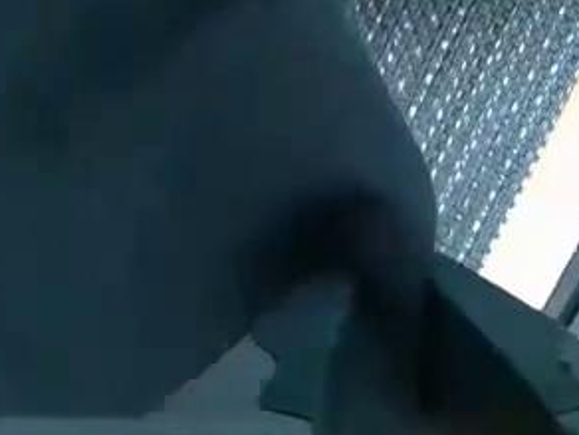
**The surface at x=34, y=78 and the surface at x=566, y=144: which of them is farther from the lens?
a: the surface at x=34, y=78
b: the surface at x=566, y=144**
b

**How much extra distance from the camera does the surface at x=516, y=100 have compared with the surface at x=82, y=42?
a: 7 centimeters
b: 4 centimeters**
a

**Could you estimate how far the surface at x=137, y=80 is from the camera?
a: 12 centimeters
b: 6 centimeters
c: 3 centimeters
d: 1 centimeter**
a

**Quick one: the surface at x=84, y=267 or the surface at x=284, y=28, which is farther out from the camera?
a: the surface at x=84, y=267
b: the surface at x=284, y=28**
a

